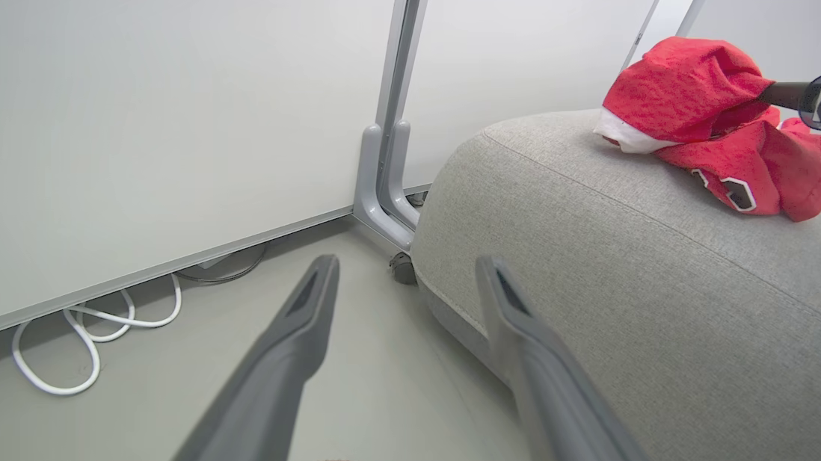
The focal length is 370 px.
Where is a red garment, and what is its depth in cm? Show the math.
Position in the image: (683, 95)
Opposite edges: (646, 53), (818, 213)
Apparent size = √((818 − 646)² + (213 − 53)²) = 235 px
Real size ≈ 20.9 cm
Distance from the camera = focal length × real size ÷ apparent size = 370 × 20.9 ÷ 235 = 32.9 cm
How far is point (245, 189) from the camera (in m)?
0.53
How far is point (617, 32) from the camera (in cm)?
109.0
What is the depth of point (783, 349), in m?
0.26
